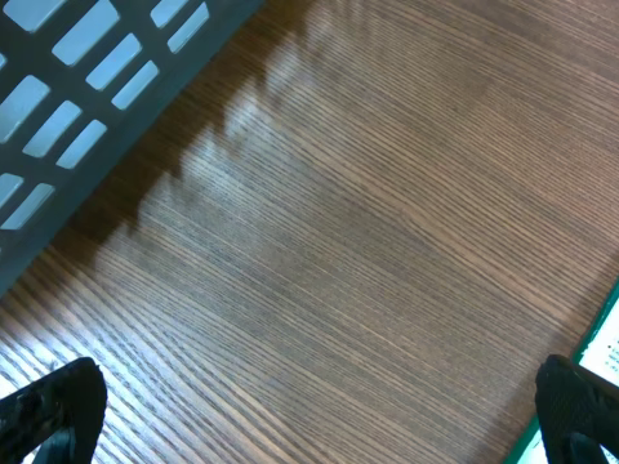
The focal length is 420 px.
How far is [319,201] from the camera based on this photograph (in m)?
0.23

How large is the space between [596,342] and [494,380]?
5.4 cm

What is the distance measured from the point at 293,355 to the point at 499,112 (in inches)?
7.04

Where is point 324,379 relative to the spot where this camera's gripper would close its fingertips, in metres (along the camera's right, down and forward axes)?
(0.006, 0.044, 0.126)

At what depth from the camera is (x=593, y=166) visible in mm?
227

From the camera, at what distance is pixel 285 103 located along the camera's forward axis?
0.804 ft

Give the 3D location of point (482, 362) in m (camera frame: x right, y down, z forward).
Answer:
(0.092, 0.069, 0.217)

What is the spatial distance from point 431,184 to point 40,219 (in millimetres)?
207

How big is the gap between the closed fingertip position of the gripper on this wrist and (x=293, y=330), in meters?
0.13

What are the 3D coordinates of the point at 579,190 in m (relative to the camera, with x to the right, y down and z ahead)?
(0.150, -0.023, 0.226)

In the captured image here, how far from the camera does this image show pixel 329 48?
0.815ft

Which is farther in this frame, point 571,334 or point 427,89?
point 427,89

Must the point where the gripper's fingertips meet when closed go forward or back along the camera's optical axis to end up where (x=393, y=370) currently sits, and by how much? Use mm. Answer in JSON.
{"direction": "forward", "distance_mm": 124}

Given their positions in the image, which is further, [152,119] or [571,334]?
[152,119]

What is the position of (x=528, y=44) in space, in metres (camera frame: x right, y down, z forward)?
(0.129, -0.110, 0.240)

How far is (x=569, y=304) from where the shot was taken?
0.22m

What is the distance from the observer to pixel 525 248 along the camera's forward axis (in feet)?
0.73

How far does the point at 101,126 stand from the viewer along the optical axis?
20.9 centimetres

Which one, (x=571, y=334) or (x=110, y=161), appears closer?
(x=571, y=334)

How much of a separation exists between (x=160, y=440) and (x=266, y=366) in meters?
0.07

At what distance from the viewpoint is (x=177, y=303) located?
9.16 inches

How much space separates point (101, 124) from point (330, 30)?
0.14 meters

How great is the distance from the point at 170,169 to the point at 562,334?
0.23 m

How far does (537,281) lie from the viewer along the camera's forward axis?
0.22 m

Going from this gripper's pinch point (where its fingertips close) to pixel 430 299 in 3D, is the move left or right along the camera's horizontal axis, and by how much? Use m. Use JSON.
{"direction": "right", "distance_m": 0.063}
